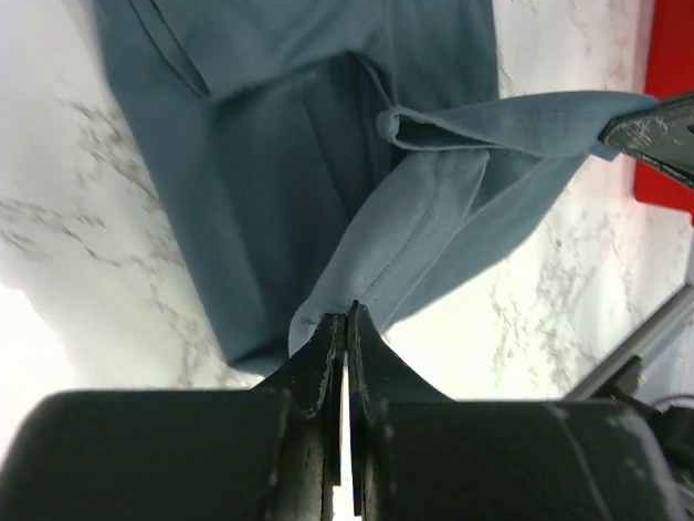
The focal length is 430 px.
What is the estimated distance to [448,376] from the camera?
0.392 metres

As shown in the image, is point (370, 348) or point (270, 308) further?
point (270, 308)

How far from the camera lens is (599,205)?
46.5 cm

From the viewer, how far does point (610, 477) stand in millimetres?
30

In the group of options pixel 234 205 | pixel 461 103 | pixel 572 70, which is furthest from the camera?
pixel 572 70

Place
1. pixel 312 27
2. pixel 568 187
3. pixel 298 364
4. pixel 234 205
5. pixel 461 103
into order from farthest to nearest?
pixel 568 187 → pixel 461 103 → pixel 234 205 → pixel 312 27 → pixel 298 364

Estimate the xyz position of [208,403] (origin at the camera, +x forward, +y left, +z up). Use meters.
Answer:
(0.035, 0.011, -0.011)

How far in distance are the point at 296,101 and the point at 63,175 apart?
0.390 feet

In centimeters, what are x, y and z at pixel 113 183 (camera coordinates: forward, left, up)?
(20.1, 10.9, 3.6)

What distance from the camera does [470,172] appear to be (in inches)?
8.02

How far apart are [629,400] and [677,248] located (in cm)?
24.1

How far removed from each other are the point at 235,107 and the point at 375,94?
8.4cm

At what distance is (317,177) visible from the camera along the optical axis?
259 millimetres

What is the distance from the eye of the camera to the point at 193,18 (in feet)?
0.615

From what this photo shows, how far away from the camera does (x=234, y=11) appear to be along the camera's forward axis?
0.195m

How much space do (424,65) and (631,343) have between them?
1.878 ft

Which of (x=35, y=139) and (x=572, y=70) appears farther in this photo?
(x=572, y=70)

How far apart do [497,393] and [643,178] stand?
294mm

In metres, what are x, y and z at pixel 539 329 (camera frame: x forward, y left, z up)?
(0.464, -0.209, -0.074)

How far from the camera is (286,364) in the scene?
0.093m

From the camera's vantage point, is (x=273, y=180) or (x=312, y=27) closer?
(x=312, y=27)

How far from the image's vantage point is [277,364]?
0.271 meters

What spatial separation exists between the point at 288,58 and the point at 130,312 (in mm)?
151
